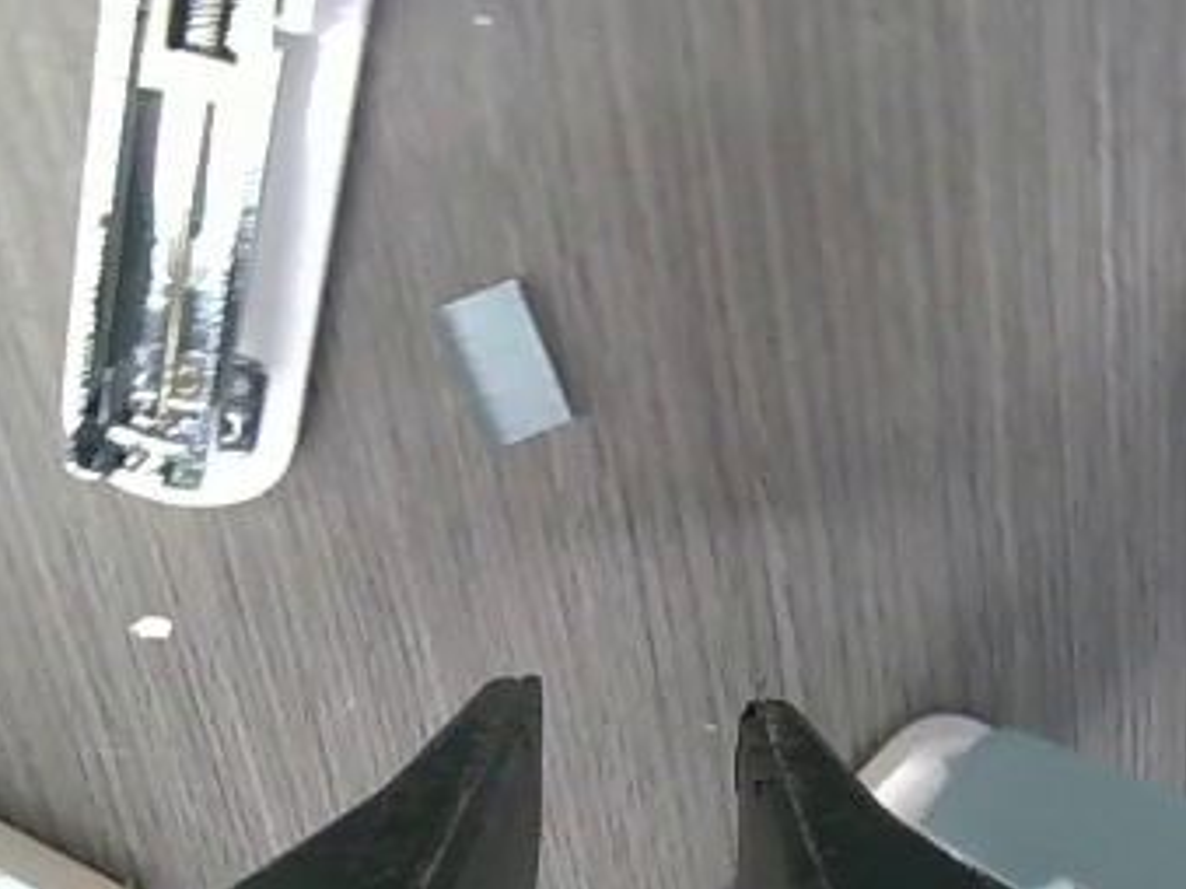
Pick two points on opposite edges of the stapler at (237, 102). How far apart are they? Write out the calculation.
Physical span ≈ 2.9 cm
Opposite edges: (95, 84), (352, 118)
Apparent span = sqrt((352 - 95)^2 + (118 - 84)^2) = 259 px
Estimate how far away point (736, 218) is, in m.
0.18
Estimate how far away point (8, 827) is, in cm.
20.5
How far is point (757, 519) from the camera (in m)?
0.20
